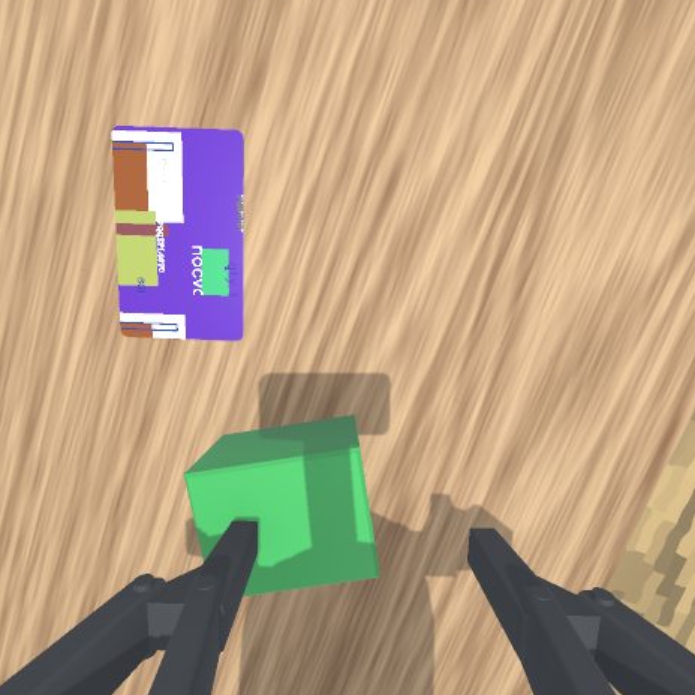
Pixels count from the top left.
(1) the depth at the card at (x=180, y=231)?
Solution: Roughly 0.162 m.
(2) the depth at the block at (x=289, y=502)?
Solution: Roughly 0.124 m.
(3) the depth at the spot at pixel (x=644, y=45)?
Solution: Roughly 0.162 m.
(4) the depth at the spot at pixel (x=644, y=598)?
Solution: Roughly 0.905 m.
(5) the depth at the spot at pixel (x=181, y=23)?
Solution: Roughly 0.157 m.
